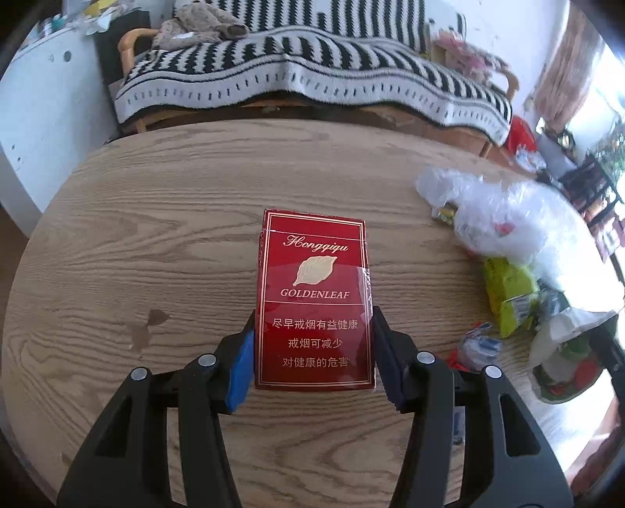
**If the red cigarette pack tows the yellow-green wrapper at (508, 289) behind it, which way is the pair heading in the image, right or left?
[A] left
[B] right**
[A] left

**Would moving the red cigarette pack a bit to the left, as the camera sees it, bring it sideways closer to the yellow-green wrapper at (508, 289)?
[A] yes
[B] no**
[B] no

